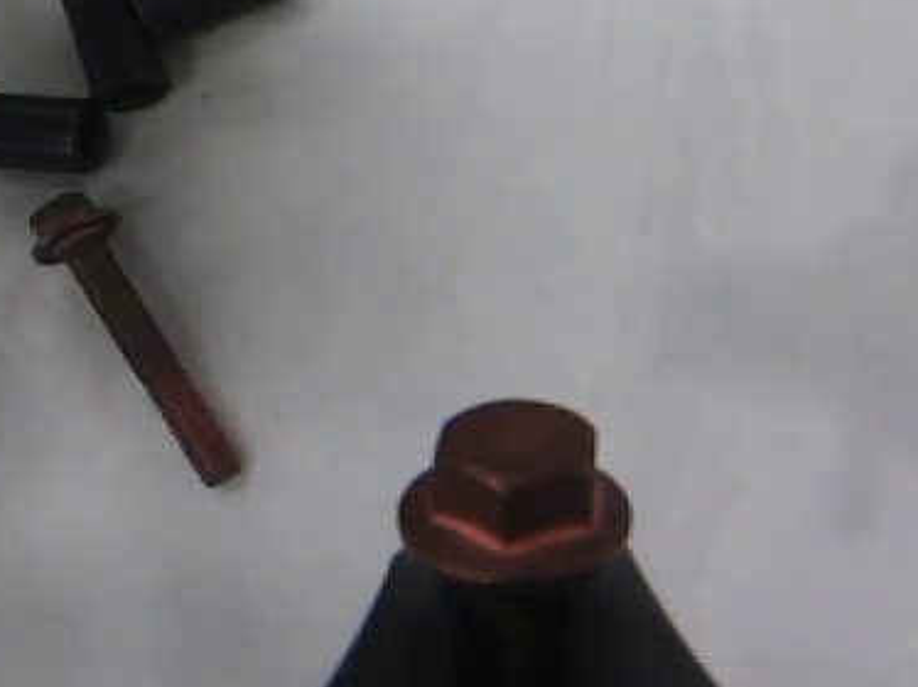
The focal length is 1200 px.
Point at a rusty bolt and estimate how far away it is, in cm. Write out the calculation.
Location: (514, 509)
Edges: (408, 491), (622, 491)
Span in pixels = 622 - 408 = 214 px
True span ≈ 1.7 cm
Depth = focal length × true span / span in pixels = 1200 × 1.7 / 214 = 9.5 cm
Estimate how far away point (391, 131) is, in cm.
27.9
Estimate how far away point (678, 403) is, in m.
0.26
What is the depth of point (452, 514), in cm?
9.4
